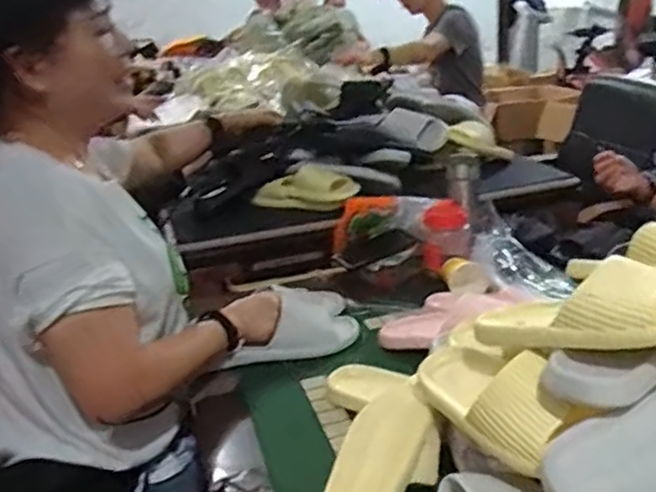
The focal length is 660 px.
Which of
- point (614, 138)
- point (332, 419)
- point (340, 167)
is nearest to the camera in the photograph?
point (332, 419)

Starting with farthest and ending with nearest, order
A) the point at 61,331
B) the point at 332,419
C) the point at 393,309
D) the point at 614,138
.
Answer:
the point at 614,138
the point at 393,309
the point at 332,419
the point at 61,331

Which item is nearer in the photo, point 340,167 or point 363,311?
point 363,311

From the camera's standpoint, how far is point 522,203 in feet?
4.468

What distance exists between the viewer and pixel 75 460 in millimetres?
887

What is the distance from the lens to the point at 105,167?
1117 mm

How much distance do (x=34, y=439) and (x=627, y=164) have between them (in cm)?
111.8

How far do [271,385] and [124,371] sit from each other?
8.22 inches

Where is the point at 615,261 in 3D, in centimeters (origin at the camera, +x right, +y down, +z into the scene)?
(26.8, 1.4, 60.1)

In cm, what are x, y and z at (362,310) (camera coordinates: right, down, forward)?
(5.9, 11.0, 112.7)

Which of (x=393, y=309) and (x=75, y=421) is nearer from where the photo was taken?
(x=75, y=421)

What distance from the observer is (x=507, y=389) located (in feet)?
2.058

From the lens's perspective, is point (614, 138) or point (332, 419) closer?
point (332, 419)

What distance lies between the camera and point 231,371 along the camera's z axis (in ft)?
3.227

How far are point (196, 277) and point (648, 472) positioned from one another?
34.59 inches

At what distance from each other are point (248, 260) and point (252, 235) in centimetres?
5.1

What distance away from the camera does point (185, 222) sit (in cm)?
132.2

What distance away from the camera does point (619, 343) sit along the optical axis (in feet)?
1.828

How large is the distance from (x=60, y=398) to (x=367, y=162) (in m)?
0.751

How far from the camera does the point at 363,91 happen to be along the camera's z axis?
156.8cm

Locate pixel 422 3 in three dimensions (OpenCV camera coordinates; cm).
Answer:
(33.5, -86.1, 232.5)

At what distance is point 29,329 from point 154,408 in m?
0.189

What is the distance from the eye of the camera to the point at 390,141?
52.89 inches
